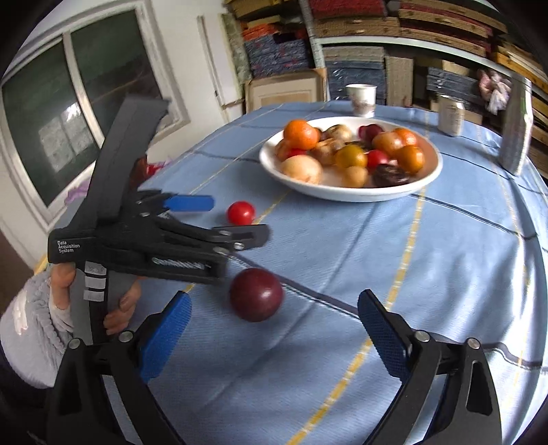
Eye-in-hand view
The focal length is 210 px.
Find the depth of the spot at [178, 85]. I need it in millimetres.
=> Roughly 1023 millimetres from the viewpoint.
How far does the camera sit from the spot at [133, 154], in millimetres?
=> I'd say 92 millimetres.
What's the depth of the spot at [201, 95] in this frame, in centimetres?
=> Somewhere near 118.3 centimetres.
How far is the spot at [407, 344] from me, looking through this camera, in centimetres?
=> 6.2 centimetres.
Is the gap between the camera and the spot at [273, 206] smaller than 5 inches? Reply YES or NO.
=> NO.
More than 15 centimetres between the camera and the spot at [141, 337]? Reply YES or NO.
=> NO.
